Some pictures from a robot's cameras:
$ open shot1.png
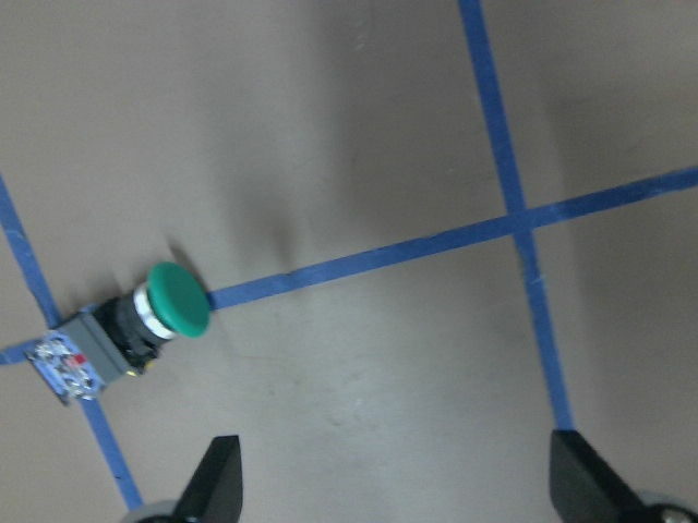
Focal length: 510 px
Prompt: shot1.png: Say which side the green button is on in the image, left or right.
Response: left

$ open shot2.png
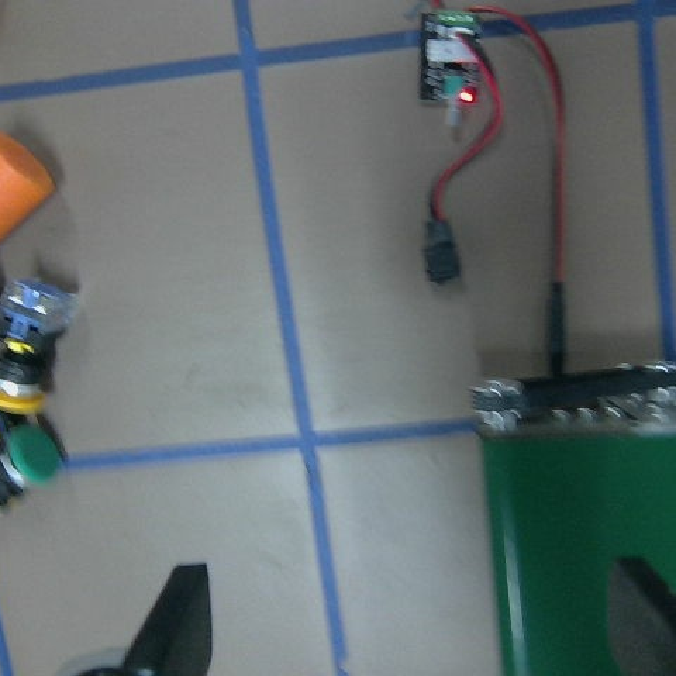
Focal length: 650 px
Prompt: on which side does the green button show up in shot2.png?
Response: left

